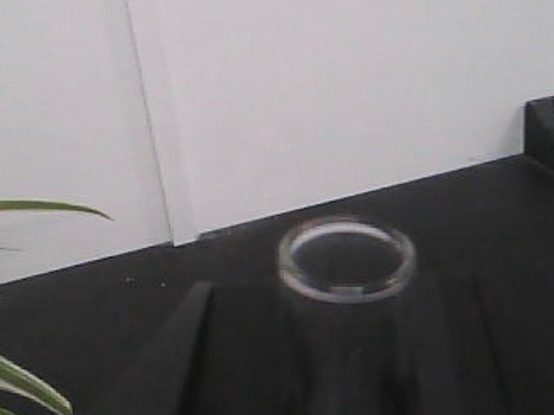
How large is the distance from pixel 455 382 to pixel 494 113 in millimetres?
930

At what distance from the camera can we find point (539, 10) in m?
0.940

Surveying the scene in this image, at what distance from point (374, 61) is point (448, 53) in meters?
0.092

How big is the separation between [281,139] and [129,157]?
0.534ft

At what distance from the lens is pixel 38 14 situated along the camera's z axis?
2.562 ft

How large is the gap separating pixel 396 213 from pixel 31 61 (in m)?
0.405

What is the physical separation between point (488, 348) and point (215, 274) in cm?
76.2

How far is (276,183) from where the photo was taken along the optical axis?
930 millimetres

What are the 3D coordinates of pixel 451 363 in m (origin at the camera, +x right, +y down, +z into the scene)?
(0.019, 0.017, 0.093)

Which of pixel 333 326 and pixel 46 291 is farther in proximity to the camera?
pixel 46 291

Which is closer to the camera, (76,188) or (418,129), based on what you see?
(76,188)

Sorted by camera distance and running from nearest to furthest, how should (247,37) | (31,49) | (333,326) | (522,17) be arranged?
(333,326)
(31,49)
(247,37)
(522,17)

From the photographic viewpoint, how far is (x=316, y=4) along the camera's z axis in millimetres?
858

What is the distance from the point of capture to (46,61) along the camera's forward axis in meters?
0.801

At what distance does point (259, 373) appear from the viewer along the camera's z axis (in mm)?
96

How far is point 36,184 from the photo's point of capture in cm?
85.0

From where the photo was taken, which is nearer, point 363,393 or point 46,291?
point 363,393

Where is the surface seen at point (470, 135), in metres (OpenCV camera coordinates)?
(0.232, -0.085, 0.982)

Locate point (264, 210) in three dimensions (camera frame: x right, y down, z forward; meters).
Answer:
(-0.013, 0.003, 0.940)

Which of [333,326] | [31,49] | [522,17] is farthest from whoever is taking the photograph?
[522,17]

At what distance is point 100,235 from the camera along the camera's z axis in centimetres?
89.3

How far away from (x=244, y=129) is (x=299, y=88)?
0.243ft

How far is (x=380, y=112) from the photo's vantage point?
0.933 m
